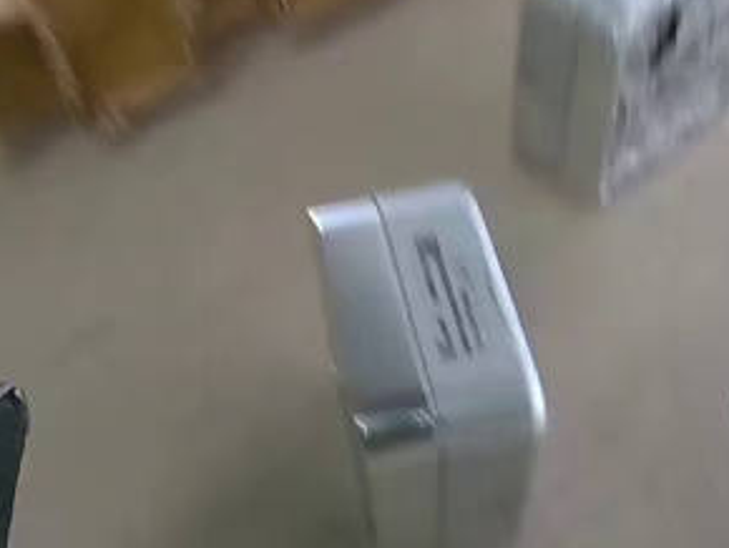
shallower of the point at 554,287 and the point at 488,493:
the point at 488,493
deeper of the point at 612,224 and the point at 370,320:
the point at 612,224
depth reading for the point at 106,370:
16.6 centimeters
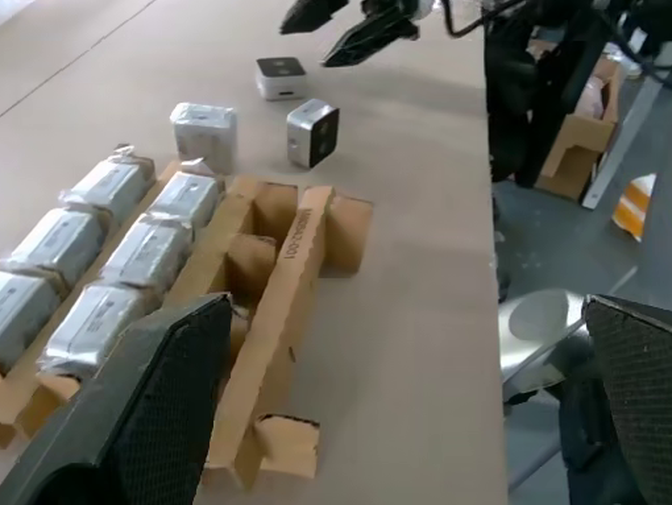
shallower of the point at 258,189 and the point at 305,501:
the point at 305,501
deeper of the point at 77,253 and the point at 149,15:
the point at 149,15
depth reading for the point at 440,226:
35.4 centimeters
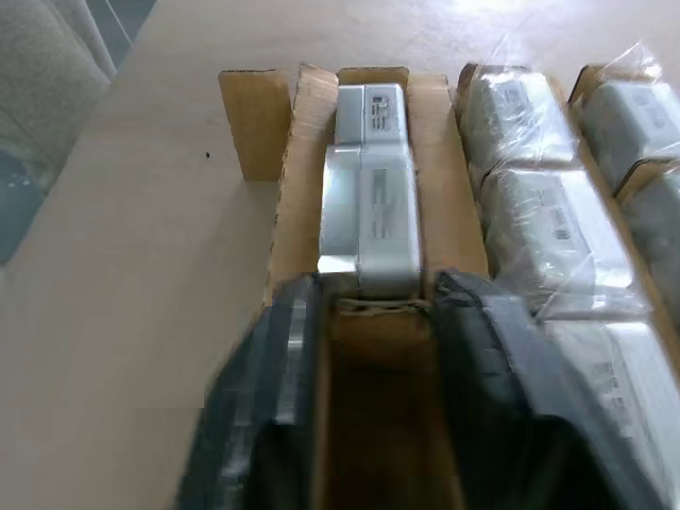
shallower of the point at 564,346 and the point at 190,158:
the point at 564,346
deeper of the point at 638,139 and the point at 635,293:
the point at 638,139
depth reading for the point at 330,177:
11.5 centimeters
